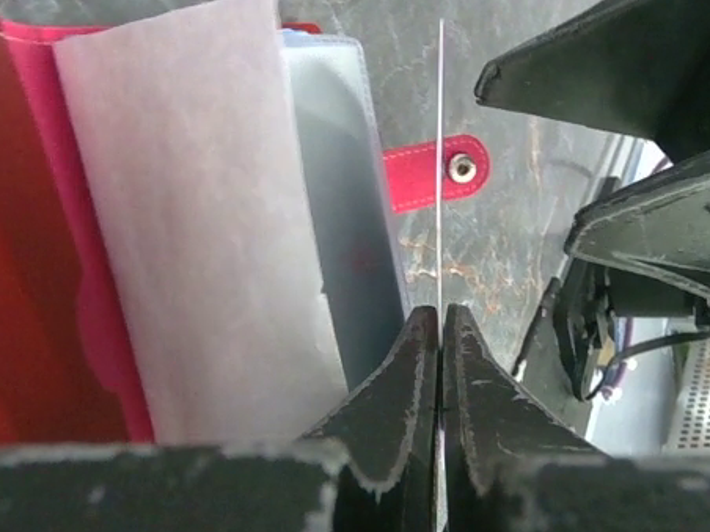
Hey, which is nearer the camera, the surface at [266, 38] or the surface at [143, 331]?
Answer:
surface at [266, 38]
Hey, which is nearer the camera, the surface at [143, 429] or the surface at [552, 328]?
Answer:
surface at [143, 429]
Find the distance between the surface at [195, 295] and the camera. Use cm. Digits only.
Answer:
13
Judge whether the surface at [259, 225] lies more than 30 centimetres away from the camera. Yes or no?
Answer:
No
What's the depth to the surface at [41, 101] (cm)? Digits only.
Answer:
13
